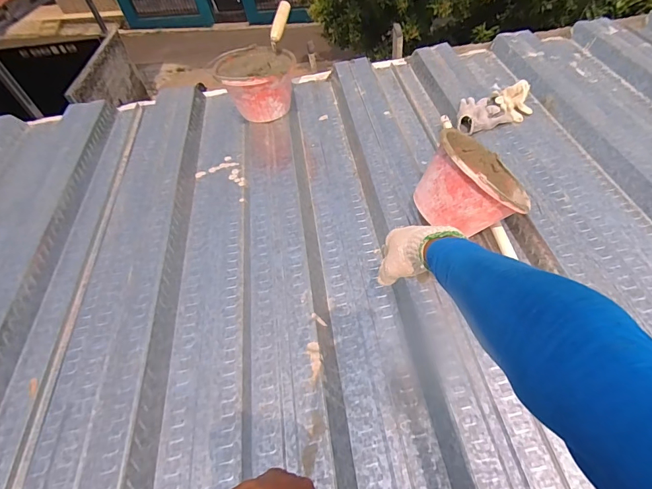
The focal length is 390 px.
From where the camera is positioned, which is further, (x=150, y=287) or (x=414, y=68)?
(x=414, y=68)

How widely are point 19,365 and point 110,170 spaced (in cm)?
61.8

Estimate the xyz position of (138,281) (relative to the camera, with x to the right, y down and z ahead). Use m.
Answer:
(-0.401, 0.080, 0.876)

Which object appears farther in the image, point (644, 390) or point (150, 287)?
point (150, 287)

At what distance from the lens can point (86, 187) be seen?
118.2cm

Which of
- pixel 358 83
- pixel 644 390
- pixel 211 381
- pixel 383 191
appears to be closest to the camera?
pixel 644 390

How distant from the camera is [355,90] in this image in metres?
1.293

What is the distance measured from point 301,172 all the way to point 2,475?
85.6 centimetres

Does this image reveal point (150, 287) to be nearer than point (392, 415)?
No

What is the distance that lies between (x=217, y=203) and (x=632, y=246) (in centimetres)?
102.0

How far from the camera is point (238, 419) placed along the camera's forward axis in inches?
27.85

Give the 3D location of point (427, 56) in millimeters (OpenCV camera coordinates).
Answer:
(380, -696, 1396)

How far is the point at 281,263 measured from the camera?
861 mm

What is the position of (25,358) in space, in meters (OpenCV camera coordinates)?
(-0.613, 0.234, 0.855)

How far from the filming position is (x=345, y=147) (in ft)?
3.887

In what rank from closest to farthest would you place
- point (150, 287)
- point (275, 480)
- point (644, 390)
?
point (644, 390) < point (275, 480) < point (150, 287)

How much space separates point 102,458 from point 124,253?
1.465ft

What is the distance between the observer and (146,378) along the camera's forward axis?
74.0cm

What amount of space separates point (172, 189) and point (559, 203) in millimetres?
974

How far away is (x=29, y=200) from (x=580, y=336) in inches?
52.38

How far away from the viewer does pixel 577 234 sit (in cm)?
78.9

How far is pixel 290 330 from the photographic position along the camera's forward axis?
0.752m

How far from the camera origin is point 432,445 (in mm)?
632
